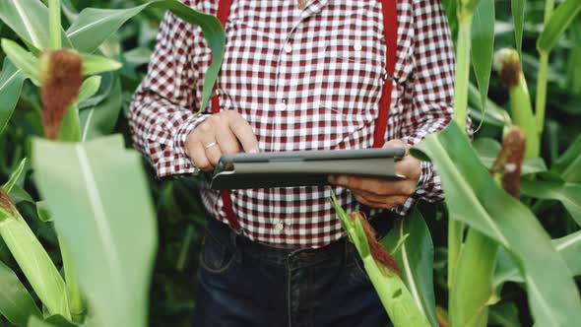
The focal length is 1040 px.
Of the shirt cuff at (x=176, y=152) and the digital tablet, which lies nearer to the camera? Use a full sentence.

Looking at the shirt cuff at (x=176, y=152) and the digital tablet, the camera sits closer to the digital tablet.

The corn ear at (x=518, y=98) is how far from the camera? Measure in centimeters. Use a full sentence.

Seen from the camera, the corn ear at (x=518, y=98) lies at a depth of 155 centimetres.

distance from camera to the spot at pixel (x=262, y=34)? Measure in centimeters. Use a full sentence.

From the lens, the spot at pixel (x=262, y=34) is about 147 centimetres away.

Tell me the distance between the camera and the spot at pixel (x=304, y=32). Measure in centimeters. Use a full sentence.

The distance from the camera to the spot at pixel (x=304, y=32) comes out to 145 centimetres.

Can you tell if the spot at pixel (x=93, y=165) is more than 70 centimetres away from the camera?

yes

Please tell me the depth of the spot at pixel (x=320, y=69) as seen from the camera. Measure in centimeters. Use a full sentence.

The distance from the camera to the spot at pixel (x=320, y=69) comes out to 144 centimetres.

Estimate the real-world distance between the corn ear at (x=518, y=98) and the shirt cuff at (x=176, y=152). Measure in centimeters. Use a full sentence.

Taking depth into account, the corn ear at (x=518, y=98) and the shirt cuff at (x=176, y=152) are 51 centimetres apart.

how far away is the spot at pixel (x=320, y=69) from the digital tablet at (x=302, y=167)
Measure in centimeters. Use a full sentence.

The 3D distance between the digital tablet at (x=302, y=167) and the spot at pixel (x=320, y=69) comes to 27 centimetres.

